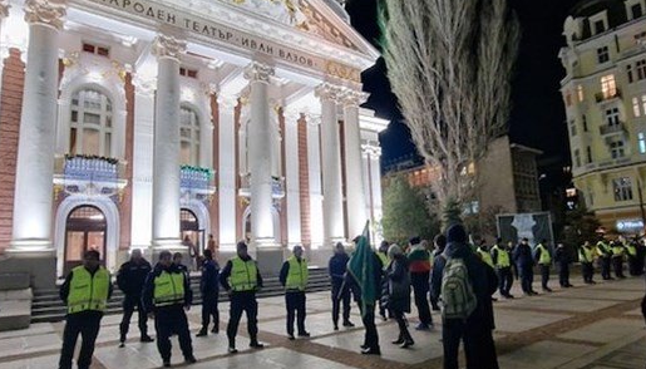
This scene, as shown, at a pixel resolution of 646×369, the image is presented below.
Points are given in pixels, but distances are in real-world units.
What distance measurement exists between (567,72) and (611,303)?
36443mm

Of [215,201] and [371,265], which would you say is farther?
[215,201]

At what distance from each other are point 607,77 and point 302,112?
29.1 m

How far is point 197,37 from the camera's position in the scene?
63.3 feet

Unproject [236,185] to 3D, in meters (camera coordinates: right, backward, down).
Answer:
(-4.83, -23.70, 0.07)

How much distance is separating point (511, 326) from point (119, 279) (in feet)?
25.9

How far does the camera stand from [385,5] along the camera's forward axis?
22.9 m

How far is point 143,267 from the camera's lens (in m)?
8.83

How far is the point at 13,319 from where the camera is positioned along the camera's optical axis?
10891 millimetres

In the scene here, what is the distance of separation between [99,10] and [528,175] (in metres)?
38.4

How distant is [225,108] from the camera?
78.3 ft

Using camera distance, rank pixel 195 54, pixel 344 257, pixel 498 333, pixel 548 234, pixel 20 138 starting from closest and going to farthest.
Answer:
pixel 498 333
pixel 344 257
pixel 20 138
pixel 548 234
pixel 195 54

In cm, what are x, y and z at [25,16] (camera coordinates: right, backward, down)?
(-1071, -1577, -604)

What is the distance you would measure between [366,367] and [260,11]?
19331mm

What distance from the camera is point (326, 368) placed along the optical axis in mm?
5828

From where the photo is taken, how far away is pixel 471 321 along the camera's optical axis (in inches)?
173

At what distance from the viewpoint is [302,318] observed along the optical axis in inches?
322

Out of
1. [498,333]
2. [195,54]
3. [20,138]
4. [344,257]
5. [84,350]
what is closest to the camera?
[84,350]

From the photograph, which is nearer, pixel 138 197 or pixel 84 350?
pixel 84 350

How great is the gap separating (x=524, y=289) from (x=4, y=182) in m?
19.5

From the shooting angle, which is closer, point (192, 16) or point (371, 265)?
point (371, 265)

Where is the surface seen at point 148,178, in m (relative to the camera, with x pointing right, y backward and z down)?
(-8.25, -20.22, -0.24)

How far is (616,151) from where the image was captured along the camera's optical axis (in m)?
35.2
